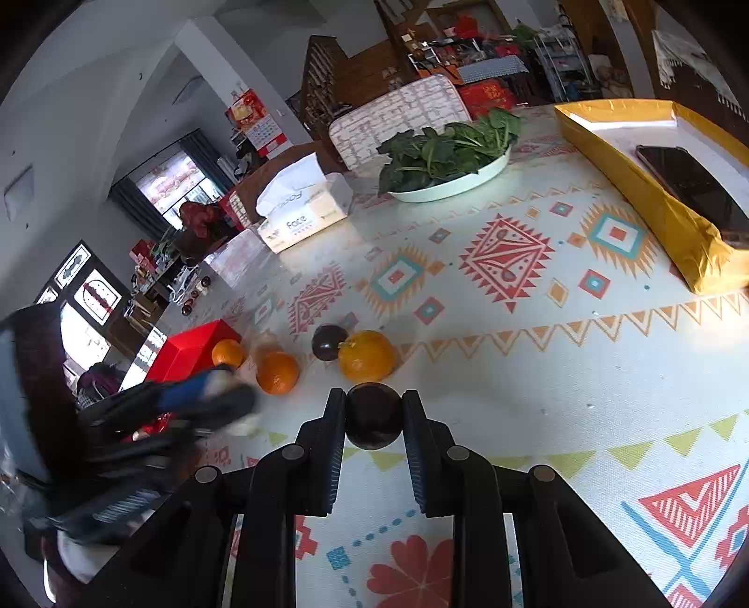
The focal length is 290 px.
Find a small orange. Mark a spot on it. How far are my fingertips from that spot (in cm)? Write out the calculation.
Where the fingertips would meet: at (372, 402), depth ≈ 12.9 cm
Small orange: at (365, 353), depth ≈ 16.6 cm
Forward = object depth - fingertip depth = 16.6 - 12.9 = 3.7 cm
Right of the fingertips ≈ -0.4 cm
Down from the fingertips ≈ -1.9 cm
Distance = √(forward² + right² + down²) = √(3.7² + (-0.4)² + (-1.9)²) = 4.2 cm
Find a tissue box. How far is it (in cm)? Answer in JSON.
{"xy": [290, 222], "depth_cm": 39.8}
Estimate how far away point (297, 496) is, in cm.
6.7
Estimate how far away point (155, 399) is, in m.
0.141
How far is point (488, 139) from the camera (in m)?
0.245
